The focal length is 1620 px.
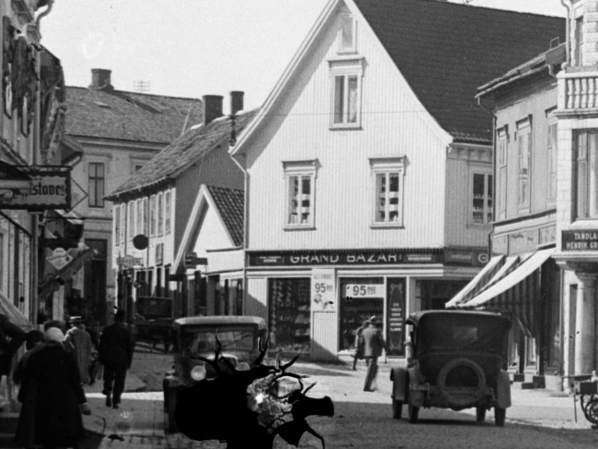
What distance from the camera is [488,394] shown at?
2172cm

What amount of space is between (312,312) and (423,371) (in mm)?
30008

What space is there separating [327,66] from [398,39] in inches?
100

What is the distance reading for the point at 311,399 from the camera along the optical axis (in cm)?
333

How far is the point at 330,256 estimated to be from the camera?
168 ft

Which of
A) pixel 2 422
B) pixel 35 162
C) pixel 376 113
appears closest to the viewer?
pixel 2 422

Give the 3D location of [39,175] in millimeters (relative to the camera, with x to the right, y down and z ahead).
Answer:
(-4071, -773, 25330)

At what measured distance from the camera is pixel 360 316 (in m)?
50.1

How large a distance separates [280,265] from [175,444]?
37010 millimetres

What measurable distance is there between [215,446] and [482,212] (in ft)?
154

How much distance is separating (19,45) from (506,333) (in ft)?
31.4

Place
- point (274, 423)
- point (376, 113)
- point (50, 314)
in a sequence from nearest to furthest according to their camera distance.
point (274, 423), point (50, 314), point (376, 113)

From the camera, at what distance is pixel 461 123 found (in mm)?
49873

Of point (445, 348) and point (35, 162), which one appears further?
point (35, 162)

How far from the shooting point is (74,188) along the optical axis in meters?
47.2

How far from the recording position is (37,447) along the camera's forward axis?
45.5 ft

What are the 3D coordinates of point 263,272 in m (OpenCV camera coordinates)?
(-1.14, 1.56, 52.56)

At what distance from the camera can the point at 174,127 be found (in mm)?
49752

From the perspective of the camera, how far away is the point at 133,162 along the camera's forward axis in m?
50.0

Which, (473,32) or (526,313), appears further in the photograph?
(473,32)

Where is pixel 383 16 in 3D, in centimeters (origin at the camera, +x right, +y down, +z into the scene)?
(276, -679, 5284)

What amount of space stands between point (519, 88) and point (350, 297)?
13.5 m

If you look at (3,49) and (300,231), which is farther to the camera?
(300,231)
